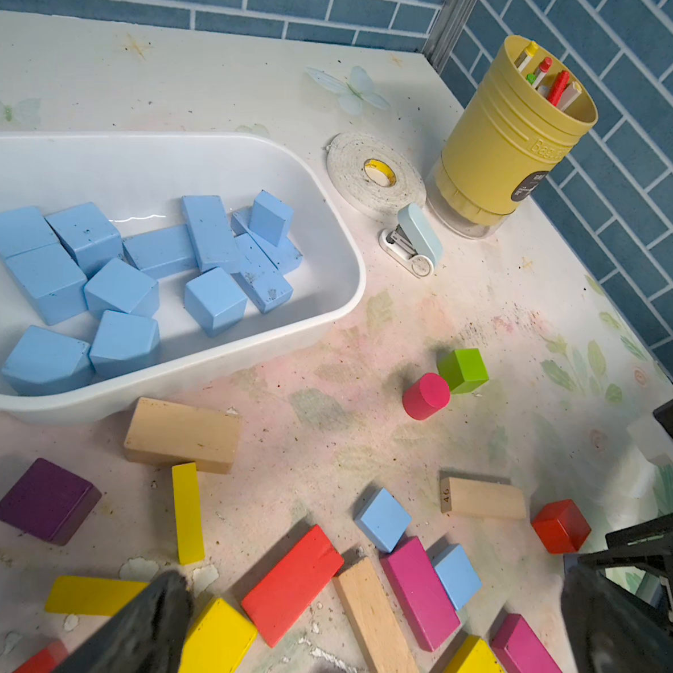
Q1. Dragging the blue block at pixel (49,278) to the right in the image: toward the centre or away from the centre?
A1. toward the centre

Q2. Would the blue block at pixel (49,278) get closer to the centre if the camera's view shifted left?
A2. yes

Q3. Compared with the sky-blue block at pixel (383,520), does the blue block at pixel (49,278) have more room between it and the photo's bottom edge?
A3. yes

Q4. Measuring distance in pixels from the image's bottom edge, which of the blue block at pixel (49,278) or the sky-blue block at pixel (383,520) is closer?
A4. the sky-blue block

